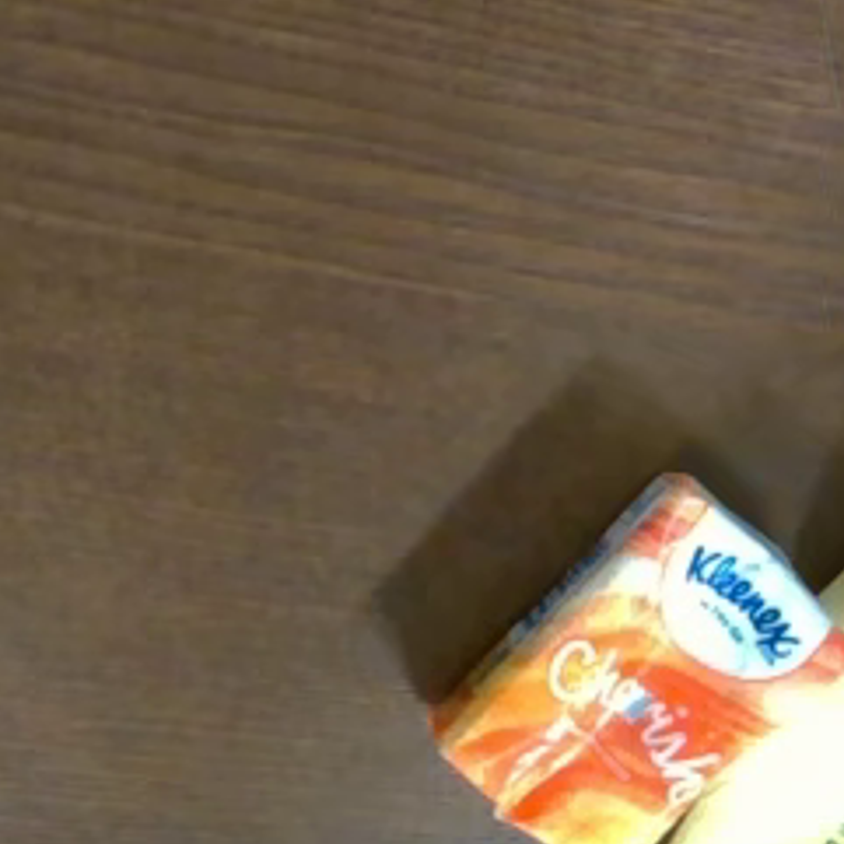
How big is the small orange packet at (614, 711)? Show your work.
Physical size ≈ 7.8 cm
Opposite edges: (504, 822), (776, 550)
Size in the image = √((776 − 504)² + (822 − 550)²) = 385 px
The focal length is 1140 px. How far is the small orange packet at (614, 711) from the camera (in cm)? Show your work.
Distance = focal length × physical size / size in the image = 1140 × 7.8 / 385 = 23.1 cm
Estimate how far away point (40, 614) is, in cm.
24.9
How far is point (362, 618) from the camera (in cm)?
25.3
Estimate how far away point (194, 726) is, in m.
0.256
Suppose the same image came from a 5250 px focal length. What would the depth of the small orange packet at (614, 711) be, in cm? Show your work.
Distance = focal length × physical size / size in the image = 5250 × 7.8 / 385 = 106.4 cm
